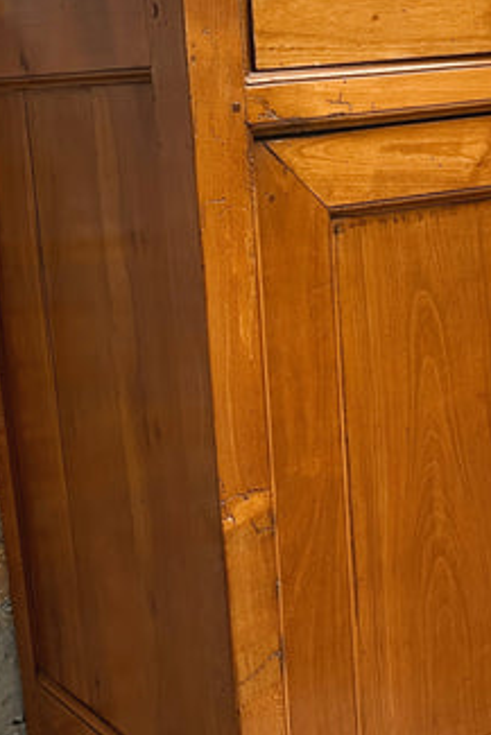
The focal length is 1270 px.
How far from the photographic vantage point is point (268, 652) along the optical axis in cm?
126

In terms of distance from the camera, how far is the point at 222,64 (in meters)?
1.13

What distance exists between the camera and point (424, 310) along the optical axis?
132 centimetres

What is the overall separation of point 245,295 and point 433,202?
0.82 ft

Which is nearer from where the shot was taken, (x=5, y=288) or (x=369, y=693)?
(x=369, y=693)

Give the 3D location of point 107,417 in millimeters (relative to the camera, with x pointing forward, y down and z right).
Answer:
(1453, 57, -154)

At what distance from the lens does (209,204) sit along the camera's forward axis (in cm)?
115

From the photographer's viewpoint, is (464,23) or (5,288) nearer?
(464,23)

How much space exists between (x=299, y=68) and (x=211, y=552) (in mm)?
469

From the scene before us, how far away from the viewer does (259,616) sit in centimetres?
125

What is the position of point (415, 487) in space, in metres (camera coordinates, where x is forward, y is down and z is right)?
(1.36, 0.13, 0.18)

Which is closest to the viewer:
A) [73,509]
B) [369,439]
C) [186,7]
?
[186,7]

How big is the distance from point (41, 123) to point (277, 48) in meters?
0.38

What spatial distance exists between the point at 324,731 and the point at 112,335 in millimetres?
480

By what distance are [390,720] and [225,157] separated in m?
0.65

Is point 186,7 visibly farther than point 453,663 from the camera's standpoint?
No

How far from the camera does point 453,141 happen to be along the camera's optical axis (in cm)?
129

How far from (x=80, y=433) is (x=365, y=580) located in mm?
402

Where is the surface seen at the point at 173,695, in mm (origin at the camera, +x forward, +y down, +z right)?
(1420, 366, -80)

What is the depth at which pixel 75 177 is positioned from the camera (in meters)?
1.40

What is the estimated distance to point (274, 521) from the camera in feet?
4.09

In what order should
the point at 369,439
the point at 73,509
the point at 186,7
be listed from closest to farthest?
1. the point at 186,7
2. the point at 369,439
3. the point at 73,509

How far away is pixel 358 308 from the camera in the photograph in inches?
50.3
